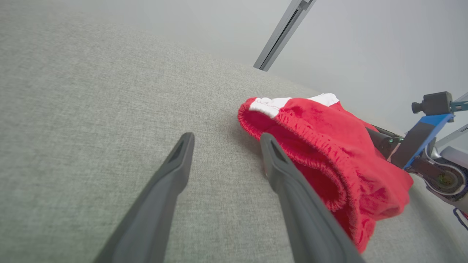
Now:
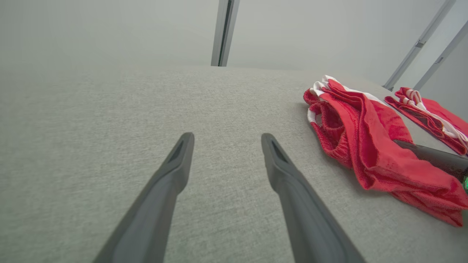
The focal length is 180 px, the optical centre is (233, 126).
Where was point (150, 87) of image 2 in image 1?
[233, 89]
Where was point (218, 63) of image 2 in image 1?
[260, 67]
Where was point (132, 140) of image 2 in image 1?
[232, 155]
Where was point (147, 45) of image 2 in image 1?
[203, 27]
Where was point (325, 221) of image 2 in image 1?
on the gripper
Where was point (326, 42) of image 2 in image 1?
[369, 78]
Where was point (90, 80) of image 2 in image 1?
[174, 61]
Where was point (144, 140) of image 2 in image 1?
[243, 158]
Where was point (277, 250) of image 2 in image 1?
out of view
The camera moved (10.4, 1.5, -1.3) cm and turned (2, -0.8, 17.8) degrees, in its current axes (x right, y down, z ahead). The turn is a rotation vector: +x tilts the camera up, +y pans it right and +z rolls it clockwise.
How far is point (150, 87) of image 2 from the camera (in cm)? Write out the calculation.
Same point in image 1: (233, 89)
Lens distortion: small
Corrected for the turn = (233, 89) rotated by (-2, 0.8, -17.8) degrees = (225, 97)
Disparity in x = 225 - 150 = 75 px
Pixels from centre = 225 - 233 = -8 px
Depth = (focal length · move right - pixels from centre · move ahead) / disparity = (180 · 10.4 - (-8) · (-1.3)) / 75 = (1872 - 10.4) / 75 = 1861.6 / 75 = 24.8 cm
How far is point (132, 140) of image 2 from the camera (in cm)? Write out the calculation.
Same point in image 1: (232, 155)
Lens distortion: small
Corrected for the turn = (232, 155) rotated by (-2, 0.8, -17.8) degrees = (244, 160)
Disparity in x = 244 - 132 = 112 px
Pixels from centre = 244 - 233 = 11 px
Depth = (focal length · move right - pixels from centre · move ahead) / disparity = (180 · 10.4 - 11 · (-1.3)) / 112 = (1872 - (-14.3)) / 112 = 1886.3 / 112 = 16.8 cm
